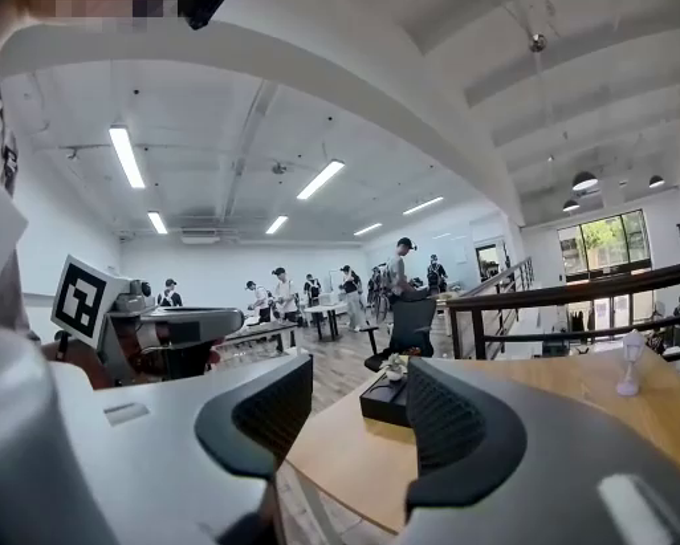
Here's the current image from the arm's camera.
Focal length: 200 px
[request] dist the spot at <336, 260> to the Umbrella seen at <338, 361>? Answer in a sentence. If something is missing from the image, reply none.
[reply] none
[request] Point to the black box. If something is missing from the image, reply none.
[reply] <385, 399>
